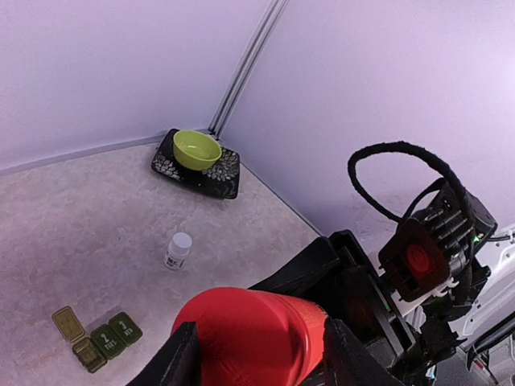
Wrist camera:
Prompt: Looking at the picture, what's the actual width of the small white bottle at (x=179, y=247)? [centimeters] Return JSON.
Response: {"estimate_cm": 3.0}

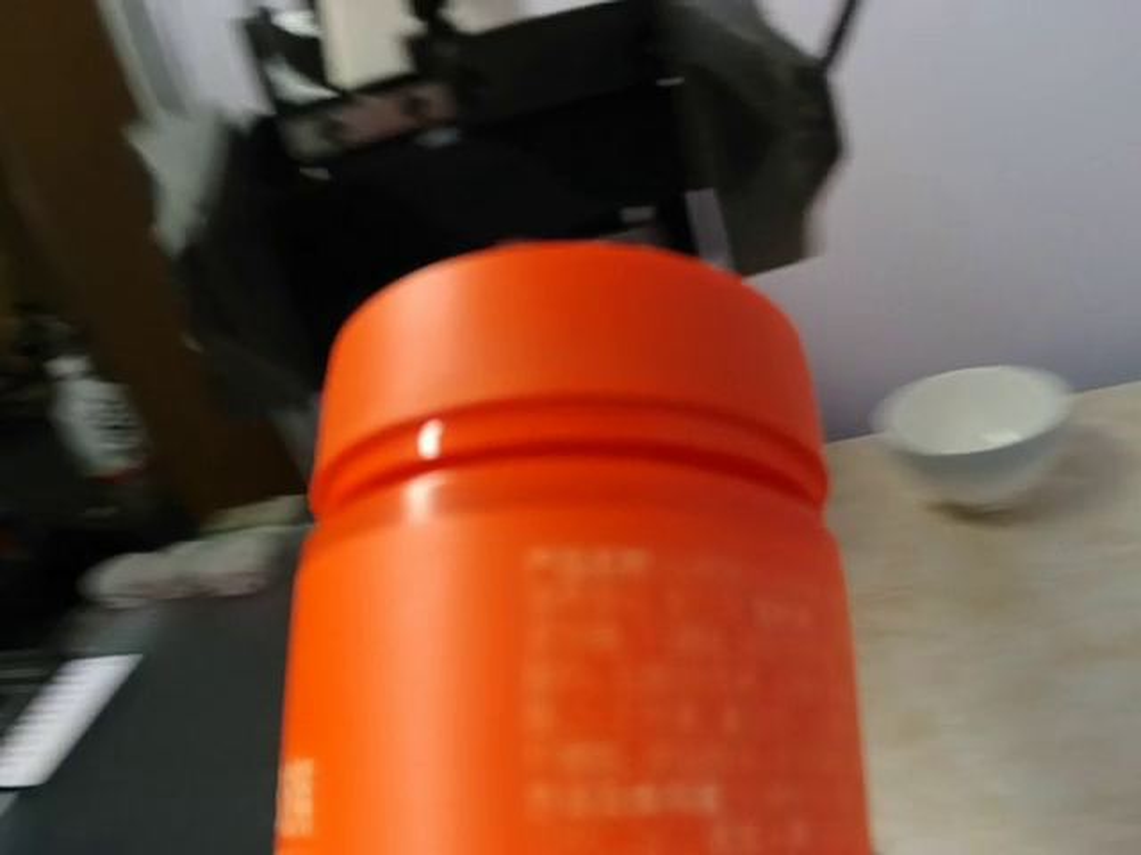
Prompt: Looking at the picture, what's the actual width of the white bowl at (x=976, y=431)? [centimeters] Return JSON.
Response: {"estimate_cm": 11.0}

